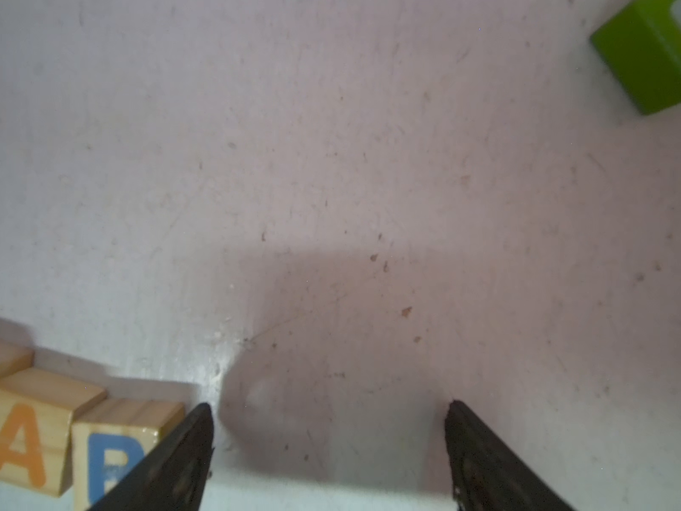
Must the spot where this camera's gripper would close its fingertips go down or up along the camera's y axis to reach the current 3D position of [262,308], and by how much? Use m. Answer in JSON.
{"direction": "up", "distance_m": 0.033}

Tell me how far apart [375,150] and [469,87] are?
0.036 metres

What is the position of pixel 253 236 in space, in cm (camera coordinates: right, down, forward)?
(-3.0, -0.6, 9.9)

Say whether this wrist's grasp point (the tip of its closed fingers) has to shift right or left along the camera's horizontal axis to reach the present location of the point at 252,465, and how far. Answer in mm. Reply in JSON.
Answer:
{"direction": "left", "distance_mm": 32}

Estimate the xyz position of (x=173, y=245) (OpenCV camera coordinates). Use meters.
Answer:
(-0.058, -0.003, 0.099)

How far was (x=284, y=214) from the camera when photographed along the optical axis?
9.8cm

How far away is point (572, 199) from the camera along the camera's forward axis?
0.315 ft

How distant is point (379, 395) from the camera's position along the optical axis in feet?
0.335

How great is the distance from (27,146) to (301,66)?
9.8 cm

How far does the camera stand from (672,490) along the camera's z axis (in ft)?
0.333

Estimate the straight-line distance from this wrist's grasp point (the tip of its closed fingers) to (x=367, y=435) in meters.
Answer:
0.016

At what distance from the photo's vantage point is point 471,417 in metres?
0.085

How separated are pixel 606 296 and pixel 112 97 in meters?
0.179

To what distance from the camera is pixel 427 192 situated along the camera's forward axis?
0.097m

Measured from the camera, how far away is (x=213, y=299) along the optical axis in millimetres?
101

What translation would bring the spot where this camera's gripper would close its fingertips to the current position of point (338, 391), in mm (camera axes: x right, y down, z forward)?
(0, -5, 7)

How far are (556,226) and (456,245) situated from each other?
33 mm

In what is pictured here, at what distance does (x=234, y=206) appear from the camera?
98mm

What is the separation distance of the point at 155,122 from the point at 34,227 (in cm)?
5.6

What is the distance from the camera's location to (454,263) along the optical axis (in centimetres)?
9.8

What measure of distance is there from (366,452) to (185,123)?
0.124 meters

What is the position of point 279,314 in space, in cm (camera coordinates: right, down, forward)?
(-2.2, 1.9, 10.1)
